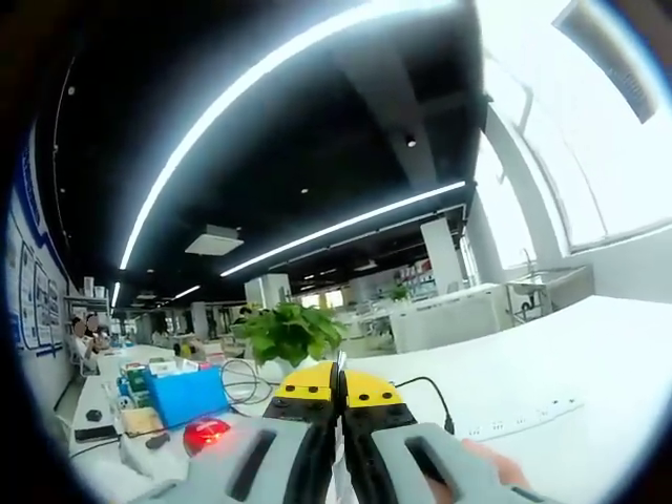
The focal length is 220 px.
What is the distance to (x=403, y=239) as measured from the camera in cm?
494.0

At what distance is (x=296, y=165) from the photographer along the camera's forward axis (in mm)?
2574

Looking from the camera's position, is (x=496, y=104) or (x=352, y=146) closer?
(x=496, y=104)

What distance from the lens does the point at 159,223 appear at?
2.631 m

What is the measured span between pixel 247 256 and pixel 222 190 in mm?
2270

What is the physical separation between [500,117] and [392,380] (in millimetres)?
2442

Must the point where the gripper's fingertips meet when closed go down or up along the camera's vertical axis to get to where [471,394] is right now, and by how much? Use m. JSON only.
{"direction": "down", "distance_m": 0.237}

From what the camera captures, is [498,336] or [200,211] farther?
[200,211]

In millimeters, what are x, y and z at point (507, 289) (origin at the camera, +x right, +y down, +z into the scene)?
(1804, 338, 2064)

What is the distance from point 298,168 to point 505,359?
2.841 meters

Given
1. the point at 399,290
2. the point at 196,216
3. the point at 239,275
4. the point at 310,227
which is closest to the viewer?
the point at 196,216

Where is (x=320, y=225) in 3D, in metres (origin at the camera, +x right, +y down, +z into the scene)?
(-0.549, -0.663, 4.245)

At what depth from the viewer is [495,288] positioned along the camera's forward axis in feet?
7.297

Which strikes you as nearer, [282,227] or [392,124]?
[392,124]

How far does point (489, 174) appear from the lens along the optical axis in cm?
269.6

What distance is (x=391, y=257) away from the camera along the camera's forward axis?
4765 mm

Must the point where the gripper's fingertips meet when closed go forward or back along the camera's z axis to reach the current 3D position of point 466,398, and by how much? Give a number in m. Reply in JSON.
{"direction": "forward", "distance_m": 0.231}

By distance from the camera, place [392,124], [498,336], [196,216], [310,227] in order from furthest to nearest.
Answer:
[310,227]
[196,216]
[392,124]
[498,336]

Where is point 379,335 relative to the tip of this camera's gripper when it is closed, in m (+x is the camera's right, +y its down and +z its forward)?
(0.534, 1.312, 3.713)

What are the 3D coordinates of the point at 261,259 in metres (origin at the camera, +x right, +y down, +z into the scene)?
(-1.864, 0.005, 4.517)

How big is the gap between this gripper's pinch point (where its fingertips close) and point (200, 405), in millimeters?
594

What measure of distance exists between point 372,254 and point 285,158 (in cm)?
309.7

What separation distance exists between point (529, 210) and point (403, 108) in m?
1.729

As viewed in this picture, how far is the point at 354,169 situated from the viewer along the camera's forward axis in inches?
114.39

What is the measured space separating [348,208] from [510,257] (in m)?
2.890

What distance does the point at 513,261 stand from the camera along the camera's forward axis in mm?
2703

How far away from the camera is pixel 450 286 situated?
4.409m
